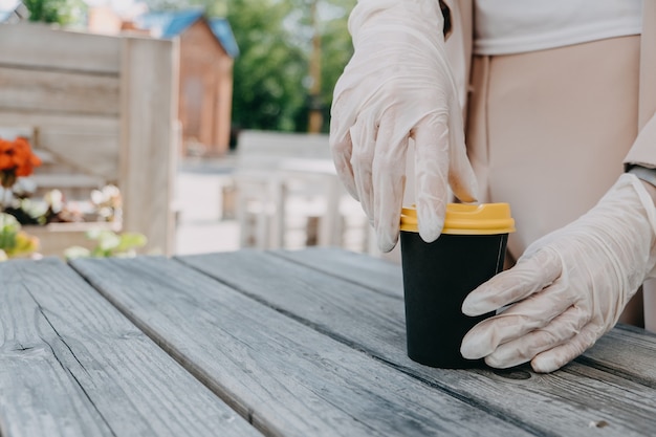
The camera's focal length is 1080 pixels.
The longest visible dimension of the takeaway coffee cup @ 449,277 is one hundred eighteen millimetres.
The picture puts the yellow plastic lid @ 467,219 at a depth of seven hundred fifty-seven millimetres.
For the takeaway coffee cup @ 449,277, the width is seventy-four millimetres.
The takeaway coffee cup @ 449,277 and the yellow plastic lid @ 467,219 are forty-three millimetres apart.
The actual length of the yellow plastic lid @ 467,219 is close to seventy-nine millimetres.
